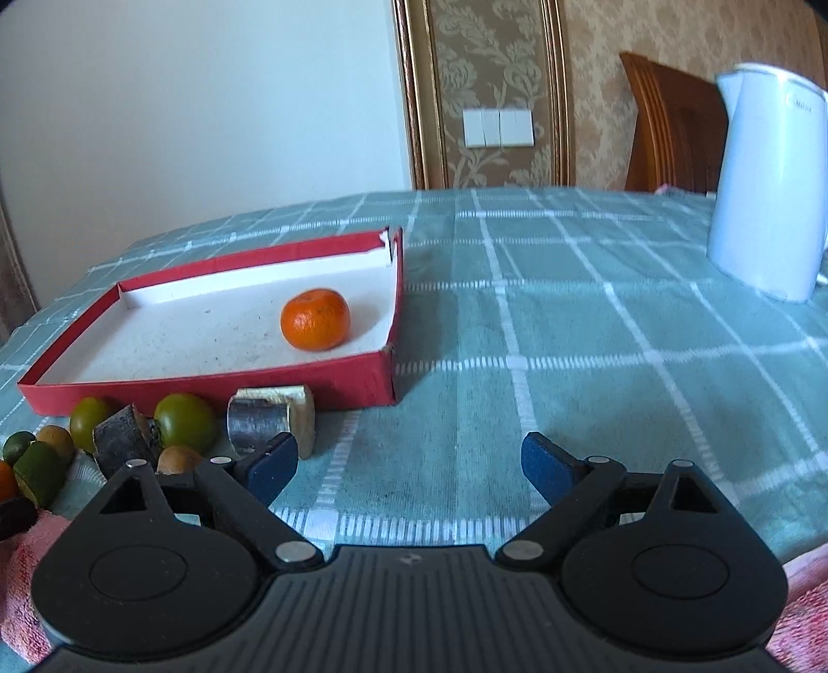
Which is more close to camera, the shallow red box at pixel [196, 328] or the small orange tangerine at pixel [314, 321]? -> The small orange tangerine
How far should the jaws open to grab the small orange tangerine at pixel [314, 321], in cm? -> Approximately 4.6 cm
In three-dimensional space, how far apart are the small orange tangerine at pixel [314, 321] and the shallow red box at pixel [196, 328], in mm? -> Approximately 135 mm
